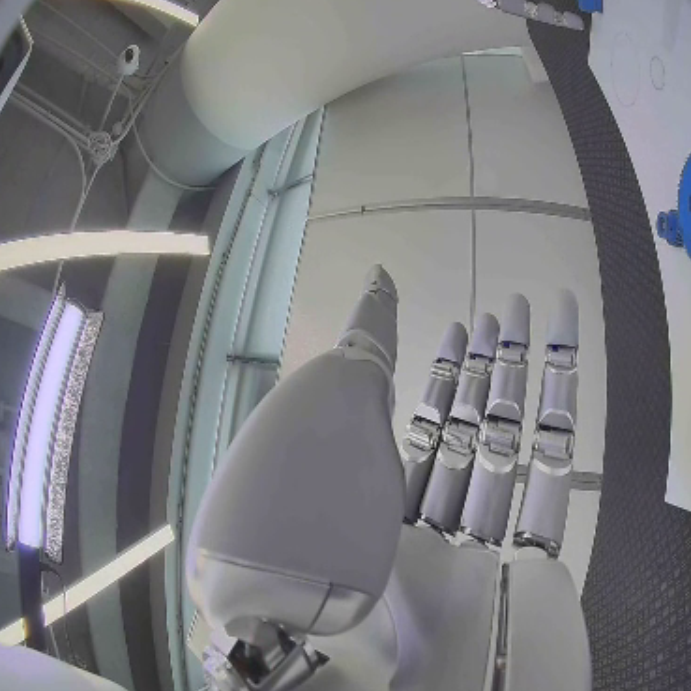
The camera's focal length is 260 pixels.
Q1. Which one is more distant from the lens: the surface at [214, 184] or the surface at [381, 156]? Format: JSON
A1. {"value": "surface at [214, 184]"}

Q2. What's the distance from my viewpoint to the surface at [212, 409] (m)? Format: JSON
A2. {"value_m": 1.74}

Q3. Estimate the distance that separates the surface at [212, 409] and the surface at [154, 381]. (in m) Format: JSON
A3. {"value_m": 0.47}

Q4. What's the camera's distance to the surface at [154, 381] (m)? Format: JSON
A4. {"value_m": 1.56}

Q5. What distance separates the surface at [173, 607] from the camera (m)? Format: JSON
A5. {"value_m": 1.25}

